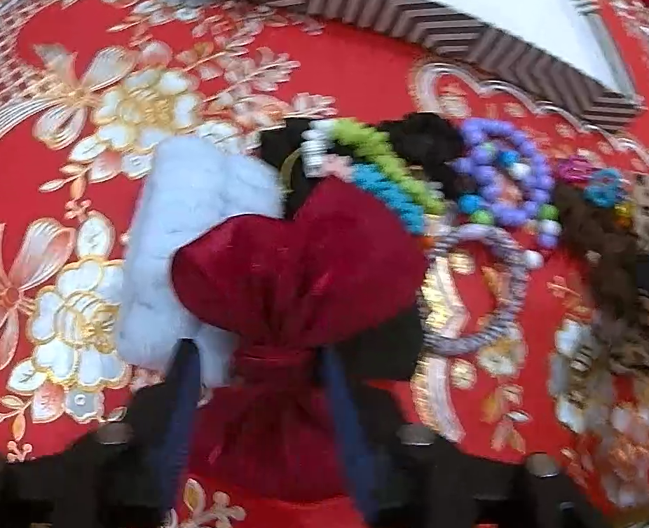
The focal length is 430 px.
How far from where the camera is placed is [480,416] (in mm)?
175

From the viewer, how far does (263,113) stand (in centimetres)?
19.6

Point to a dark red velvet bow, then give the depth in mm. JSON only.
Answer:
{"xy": [294, 276], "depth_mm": 118}

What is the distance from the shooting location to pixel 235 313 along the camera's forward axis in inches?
4.61

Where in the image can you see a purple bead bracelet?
(505, 172)

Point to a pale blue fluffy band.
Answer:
(182,228)

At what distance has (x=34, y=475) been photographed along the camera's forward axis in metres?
0.062

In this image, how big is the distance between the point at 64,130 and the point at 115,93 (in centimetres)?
3.2

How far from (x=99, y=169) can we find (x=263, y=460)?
0.451 feet

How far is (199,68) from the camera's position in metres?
0.196

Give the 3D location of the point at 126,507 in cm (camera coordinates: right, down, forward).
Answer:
(-3.2, 4.2, 6.0)

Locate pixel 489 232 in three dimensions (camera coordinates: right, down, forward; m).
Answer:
(0.076, -0.014, 0.189)

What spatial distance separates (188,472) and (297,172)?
118mm

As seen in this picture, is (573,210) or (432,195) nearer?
(432,195)

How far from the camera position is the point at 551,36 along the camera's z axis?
29.4cm

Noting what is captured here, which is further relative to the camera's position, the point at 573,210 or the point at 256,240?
the point at 573,210

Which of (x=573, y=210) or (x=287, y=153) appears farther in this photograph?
(x=573, y=210)

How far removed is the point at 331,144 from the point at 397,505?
0.129 m

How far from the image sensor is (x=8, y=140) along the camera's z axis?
160mm

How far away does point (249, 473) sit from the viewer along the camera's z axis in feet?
0.417
